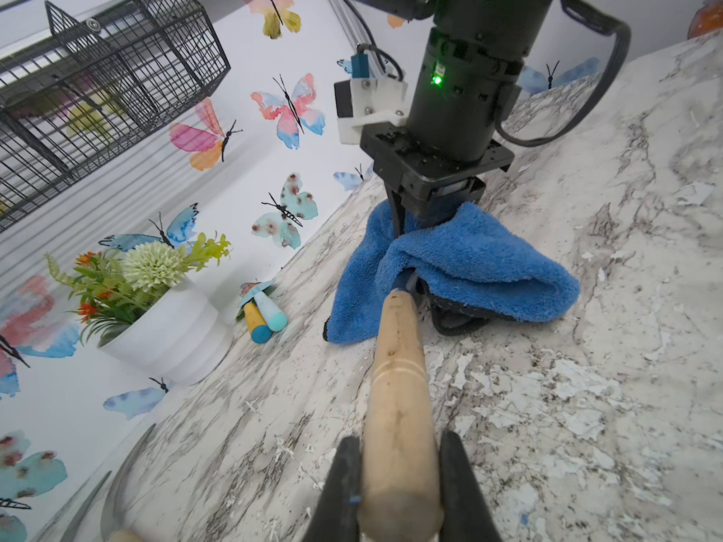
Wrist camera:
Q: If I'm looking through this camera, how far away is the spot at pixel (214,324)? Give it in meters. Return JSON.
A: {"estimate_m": 0.444}
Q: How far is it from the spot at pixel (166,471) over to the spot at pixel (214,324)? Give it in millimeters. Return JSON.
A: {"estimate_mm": 166}
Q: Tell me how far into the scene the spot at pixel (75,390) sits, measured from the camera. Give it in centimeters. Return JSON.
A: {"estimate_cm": 46.8}
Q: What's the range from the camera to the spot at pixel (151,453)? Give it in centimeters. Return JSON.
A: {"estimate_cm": 38.2}
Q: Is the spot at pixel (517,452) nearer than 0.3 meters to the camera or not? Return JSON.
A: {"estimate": true}
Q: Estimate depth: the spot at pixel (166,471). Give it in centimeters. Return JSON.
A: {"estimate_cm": 33.9}
